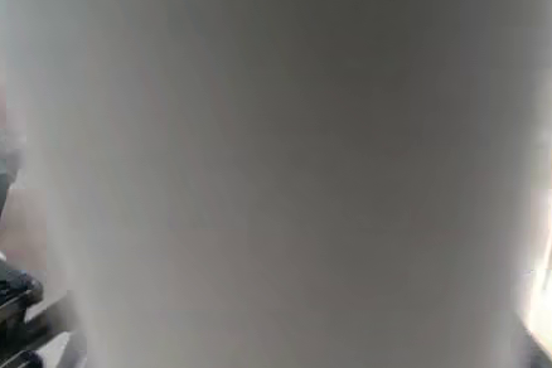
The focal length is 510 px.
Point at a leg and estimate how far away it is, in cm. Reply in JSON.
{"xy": [274, 197], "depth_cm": 4.8}
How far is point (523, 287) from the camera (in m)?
0.058
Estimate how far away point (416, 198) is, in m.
0.048
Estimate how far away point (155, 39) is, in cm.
4.4
